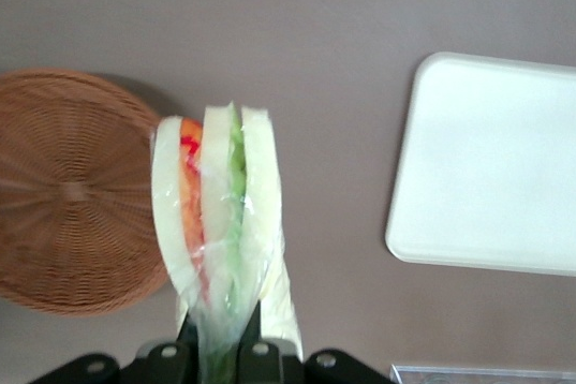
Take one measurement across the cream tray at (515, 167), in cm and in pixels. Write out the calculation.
Physical size ≈ 27.2 cm
Edges: (502, 269), (520, 63)
Size in the image = √((520 − 502)² + (269 − 63)²) = 207 px
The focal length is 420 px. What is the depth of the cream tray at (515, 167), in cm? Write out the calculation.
Distance from the camera = focal length × physical size ÷ size in the image = 420 × 27.2 ÷ 207 = 55.2 cm
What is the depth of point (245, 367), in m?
0.102
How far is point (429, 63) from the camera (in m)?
0.490
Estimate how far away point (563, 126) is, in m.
0.516
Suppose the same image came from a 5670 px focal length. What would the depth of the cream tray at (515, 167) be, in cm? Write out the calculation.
Distance from the camera = focal length × physical size ÷ size in the image = 5670 × 27.2 ÷ 207 = 745.0 cm
